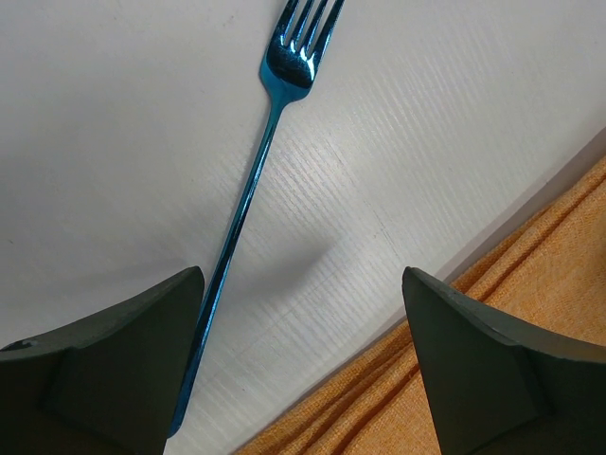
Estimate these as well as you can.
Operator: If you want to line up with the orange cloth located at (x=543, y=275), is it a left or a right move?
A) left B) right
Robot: B)
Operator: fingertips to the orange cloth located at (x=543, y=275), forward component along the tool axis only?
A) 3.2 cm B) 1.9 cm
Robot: A)
